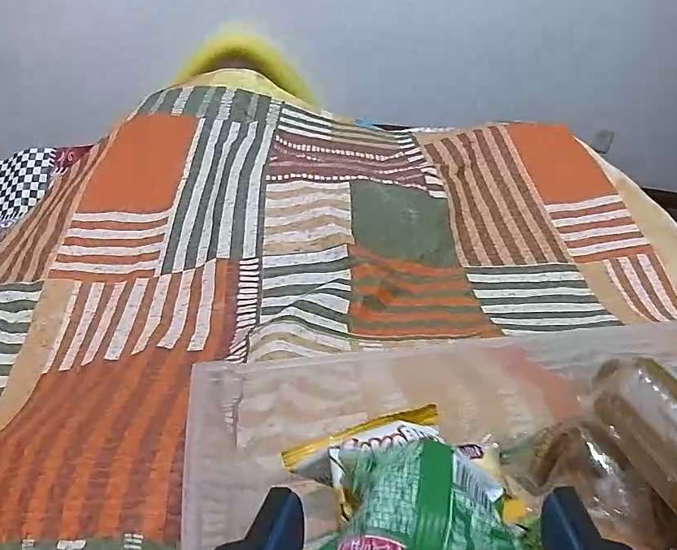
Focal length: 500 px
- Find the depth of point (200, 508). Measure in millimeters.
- Looking through the camera, point (200, 508) is about 207 mm away.
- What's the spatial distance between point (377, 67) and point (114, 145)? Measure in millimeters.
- In the real scene, point (377, 67) and point (114, 145) are separated by 1026 mm, point to point.
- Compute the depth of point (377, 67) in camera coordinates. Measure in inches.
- The z-distance from the camera to point (377, 67) is 55.8 in.
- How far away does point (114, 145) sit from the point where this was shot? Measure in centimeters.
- The estimated depth of point (114, 145) from the camera is 58.2 cm.
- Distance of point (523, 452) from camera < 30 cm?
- yes
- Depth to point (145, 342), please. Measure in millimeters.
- From the viewpoint of this photo, point (145, 342) is 367 mm away.
